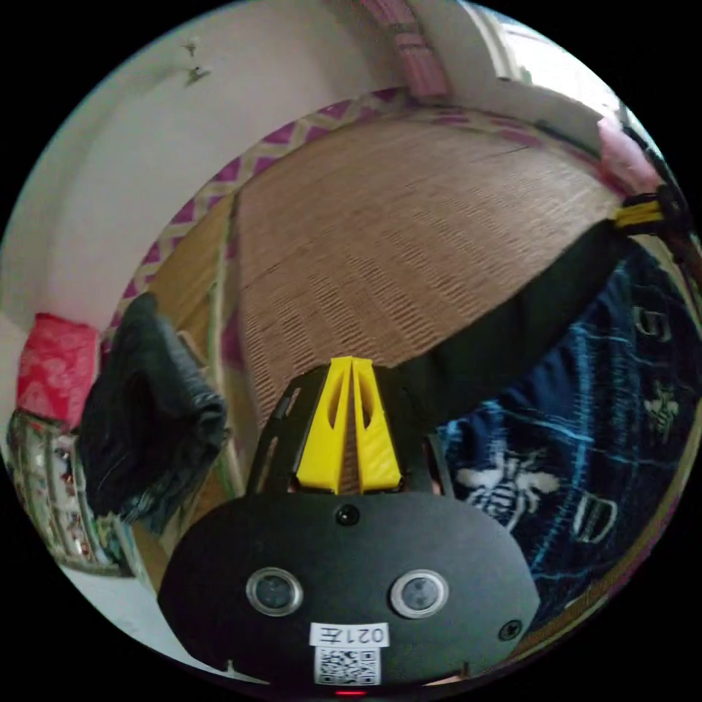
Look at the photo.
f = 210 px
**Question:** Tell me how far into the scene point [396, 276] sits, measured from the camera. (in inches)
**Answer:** 12.7

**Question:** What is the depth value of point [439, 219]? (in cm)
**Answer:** 33.7

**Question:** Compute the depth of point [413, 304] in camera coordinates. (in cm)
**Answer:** 29.3

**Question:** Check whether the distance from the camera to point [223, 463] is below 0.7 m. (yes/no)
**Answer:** Yes

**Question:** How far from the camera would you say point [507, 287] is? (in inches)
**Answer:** 9.7

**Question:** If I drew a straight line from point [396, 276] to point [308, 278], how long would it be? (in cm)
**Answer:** 17.9

